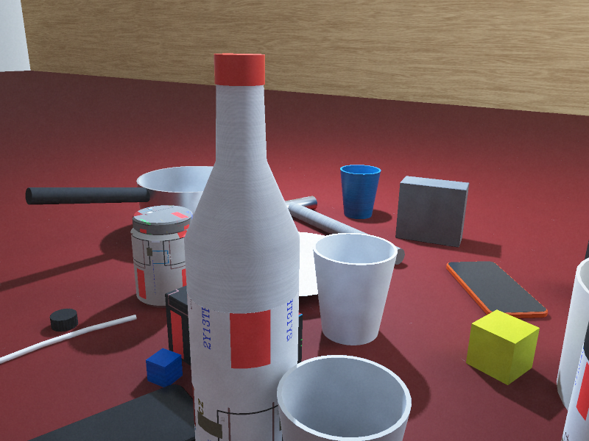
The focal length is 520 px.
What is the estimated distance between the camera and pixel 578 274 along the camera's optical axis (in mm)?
468

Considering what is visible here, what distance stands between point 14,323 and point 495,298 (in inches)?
22.50

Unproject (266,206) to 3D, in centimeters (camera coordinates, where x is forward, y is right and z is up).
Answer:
(31.7, -1.7, 0.8)

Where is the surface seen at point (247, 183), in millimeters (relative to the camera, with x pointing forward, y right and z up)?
(313, -28, 22)

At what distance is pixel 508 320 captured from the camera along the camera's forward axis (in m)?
0.53

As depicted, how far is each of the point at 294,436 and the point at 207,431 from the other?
85mm

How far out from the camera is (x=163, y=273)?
24.07 inches

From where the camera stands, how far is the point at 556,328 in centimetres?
60.2

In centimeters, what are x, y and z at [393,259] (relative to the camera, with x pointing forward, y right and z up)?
(53.5, 10.1, -4.0)

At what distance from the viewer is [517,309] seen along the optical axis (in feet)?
2.05

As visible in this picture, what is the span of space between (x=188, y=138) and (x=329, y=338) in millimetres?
1250

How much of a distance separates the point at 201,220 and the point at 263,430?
151 mm

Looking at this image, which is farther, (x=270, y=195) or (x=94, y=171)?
(x=94, y=171)

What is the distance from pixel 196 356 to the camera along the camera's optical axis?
13.70 inches

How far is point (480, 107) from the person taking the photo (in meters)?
2.63

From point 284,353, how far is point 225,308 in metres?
0.06

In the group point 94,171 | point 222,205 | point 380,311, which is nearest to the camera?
point 222,205

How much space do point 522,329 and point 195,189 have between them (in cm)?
60.5

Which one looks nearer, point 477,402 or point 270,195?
point 270,195

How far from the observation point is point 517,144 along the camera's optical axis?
1693mm

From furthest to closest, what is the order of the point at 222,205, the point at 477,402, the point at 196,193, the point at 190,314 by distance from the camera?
the point at 196,193
the point at 477,402
the point at 190,314
the point at 222,205

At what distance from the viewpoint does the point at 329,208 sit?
40.03 inches
